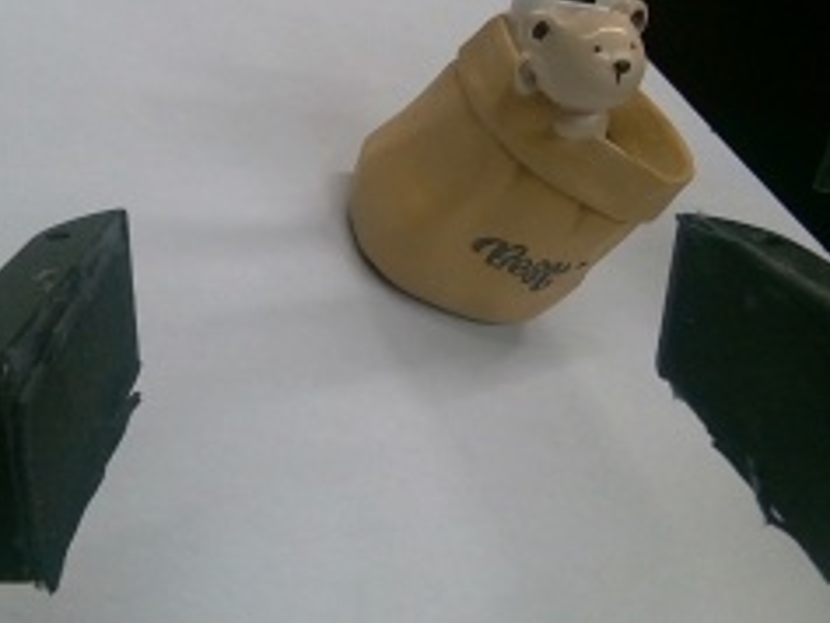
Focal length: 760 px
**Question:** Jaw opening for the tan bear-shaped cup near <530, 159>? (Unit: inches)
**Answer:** Approximately 3.7 in.

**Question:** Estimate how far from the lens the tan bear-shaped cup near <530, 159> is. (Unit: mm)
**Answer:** 205 mm or so.

